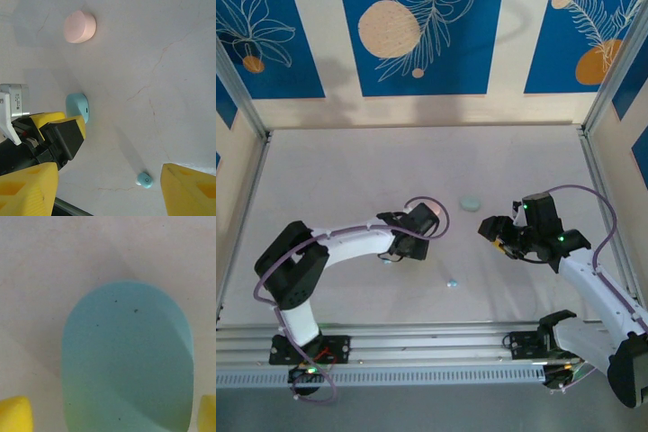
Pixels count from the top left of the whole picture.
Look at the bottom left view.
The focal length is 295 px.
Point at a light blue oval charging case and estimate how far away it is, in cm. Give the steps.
Location: (129, 384)
Endpoints: (61, 375), (193, 375)
Size in pixels = 193 − 61 = 132 px
Actual size ≈ 3.9 cm
Depth = focal length × actual size / size in pixels = 295 × 3.9 / 132 = 8.7 cm
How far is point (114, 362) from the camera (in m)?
0.09
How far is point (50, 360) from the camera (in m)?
0.11
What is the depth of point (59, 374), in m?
0.11
